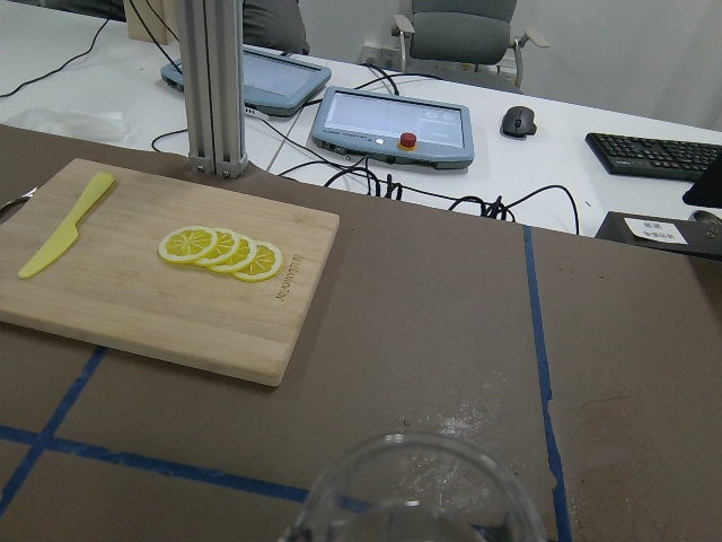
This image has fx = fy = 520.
Identify the one closer to the camera: the surface at (63, 211) or the surface at (512, 140).
Answer:
surface at (63, 211)
Identify the one closer to the camera: the surface at (188, 360) or the surface at (445, 99).
Answer:
surface at (188, 360)
Identify the one closer to the camera: the surface at (464, 34) or the surface at (16, 136).
Answer:
surface at (16, 136)
Report the depth value at the surface at (251, 311). Report lengths in cm. Leave out the unit.
Answer:
48.5
Estimate the distance that separates the surface at (445, 99) and the surface at (188, 360). Report lengths in cm. Leave out the unit.
Answer:
92.0
What is the true 3D distance from the surface at (512, 140) to the surface at (63, 211), in cm? Leave out the unit.
Answer:
83.6
